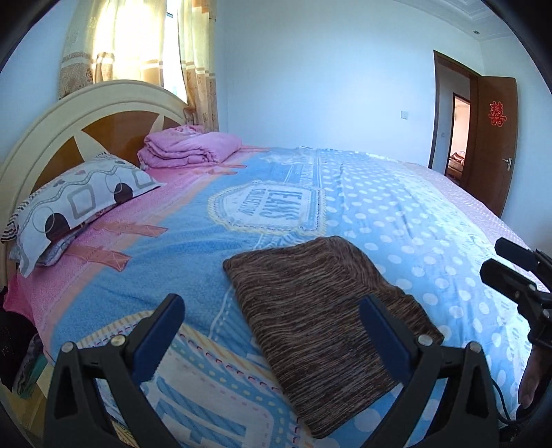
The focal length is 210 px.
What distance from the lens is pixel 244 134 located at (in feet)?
7.486

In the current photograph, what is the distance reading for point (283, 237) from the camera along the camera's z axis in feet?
1.379

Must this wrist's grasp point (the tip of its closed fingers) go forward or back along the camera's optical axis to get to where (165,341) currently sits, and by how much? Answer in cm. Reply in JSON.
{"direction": "back", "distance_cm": 5.5}

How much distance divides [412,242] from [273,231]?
1.068ft

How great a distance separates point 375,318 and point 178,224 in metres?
0.465

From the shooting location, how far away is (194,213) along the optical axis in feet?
1.674

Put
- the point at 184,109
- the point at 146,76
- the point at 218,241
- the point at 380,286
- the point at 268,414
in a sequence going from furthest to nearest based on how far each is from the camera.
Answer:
the point at 184,109
the point at 146,76
the point at 218,241
the point at 380,286
the point at 268,414

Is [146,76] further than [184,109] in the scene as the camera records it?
No

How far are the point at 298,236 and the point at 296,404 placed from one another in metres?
0.319

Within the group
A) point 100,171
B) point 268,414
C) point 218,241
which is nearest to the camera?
point 268,414

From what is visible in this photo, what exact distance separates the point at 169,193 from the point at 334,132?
201.1 centimetres

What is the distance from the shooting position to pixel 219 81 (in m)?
1.856

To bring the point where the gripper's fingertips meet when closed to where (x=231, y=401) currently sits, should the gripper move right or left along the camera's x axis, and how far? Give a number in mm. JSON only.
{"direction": "left", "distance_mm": 40}

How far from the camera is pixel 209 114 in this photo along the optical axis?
1.533 m

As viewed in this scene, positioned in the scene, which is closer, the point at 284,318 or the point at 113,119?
the point at 284,318

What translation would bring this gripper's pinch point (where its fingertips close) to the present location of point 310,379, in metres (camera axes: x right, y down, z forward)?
(0.039, 0.103, 0.033)

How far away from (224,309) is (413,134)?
2.606m

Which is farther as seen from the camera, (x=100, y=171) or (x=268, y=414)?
(x=100, y=171)

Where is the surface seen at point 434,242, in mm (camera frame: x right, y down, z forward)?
(397, 18, 393)

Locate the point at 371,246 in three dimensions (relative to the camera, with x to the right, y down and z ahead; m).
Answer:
(0.209, 0.023, 0.399)

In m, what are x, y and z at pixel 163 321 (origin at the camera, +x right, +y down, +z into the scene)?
(-0.046, 0.037, 0.076)

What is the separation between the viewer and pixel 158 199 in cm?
58.8

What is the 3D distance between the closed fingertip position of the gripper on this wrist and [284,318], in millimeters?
110

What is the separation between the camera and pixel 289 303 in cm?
24.0

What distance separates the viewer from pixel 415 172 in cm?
101.4

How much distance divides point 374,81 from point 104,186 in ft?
8.262

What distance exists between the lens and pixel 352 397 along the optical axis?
0.474 ft
